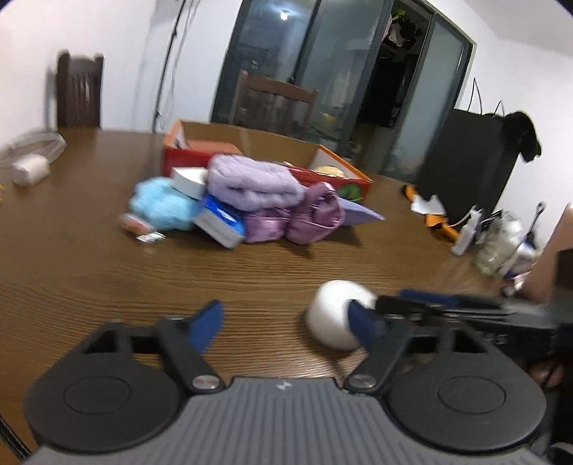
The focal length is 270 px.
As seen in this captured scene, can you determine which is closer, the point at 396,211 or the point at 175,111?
the point at 396,211

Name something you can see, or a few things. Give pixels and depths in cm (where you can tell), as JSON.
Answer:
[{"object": "small wrapper", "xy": [143, 230], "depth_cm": 24.6}, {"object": "cylinder", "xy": [330, 318], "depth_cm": 20.3}, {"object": "glass", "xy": [498, 247]}]

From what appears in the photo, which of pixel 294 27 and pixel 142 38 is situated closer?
pixel 142 38

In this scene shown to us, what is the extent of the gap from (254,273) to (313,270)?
0.070 m

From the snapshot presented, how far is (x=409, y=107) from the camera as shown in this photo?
2167 mm

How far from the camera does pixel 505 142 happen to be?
47.2cm

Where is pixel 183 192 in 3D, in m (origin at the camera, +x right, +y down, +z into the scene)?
(-0.115, -0.052, 0.284)

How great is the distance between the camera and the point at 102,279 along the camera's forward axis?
0.628 feet

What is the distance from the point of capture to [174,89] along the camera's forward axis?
5.132ft

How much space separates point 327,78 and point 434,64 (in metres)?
1.201

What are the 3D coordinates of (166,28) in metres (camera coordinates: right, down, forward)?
(-0.815, -1.453, 1.274)

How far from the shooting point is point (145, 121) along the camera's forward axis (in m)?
1.633

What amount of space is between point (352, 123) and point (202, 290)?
2.290m

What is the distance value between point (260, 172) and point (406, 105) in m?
2.527

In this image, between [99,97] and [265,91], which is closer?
[99,97]

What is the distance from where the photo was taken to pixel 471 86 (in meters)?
2.021

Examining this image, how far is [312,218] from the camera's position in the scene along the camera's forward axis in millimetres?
316

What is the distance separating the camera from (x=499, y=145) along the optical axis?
481 millimetres
